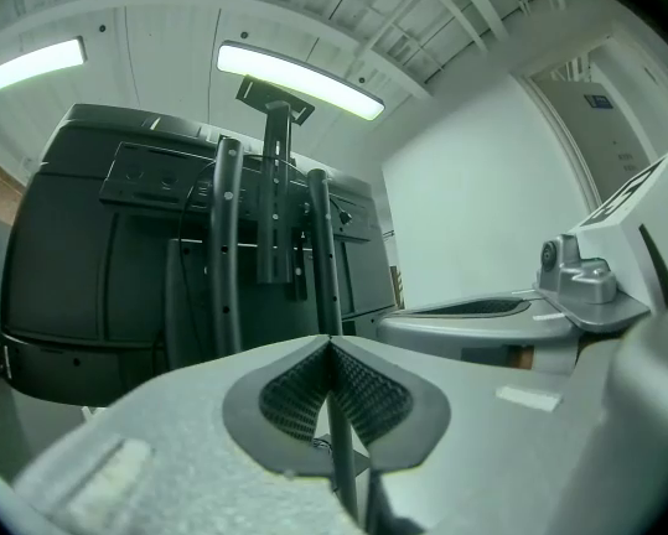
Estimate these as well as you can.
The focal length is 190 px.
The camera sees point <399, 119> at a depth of 142.4 centimeters.
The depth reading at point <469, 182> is 102.6 centimeters.
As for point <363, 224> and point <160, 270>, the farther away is point <363, 224>.
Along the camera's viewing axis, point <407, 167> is 145.2 centimeters out.
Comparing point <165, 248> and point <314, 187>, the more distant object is point <314, 187>.
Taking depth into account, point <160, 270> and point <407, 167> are 176.7 centimeters apart.
